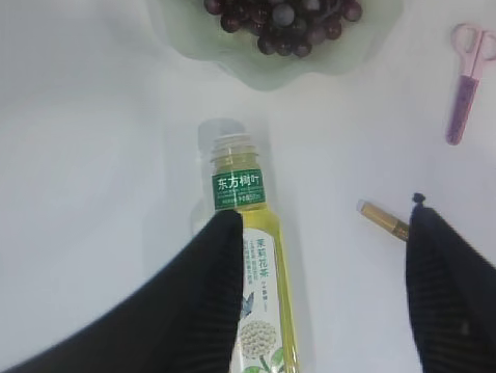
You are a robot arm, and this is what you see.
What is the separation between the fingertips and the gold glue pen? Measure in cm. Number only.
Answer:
34.4
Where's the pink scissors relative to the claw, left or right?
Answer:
right
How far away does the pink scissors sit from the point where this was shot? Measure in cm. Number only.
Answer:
51.0
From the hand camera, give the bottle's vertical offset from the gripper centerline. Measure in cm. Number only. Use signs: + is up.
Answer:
-22.3
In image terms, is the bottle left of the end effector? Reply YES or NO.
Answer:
YES
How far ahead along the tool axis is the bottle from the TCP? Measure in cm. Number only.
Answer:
18.4
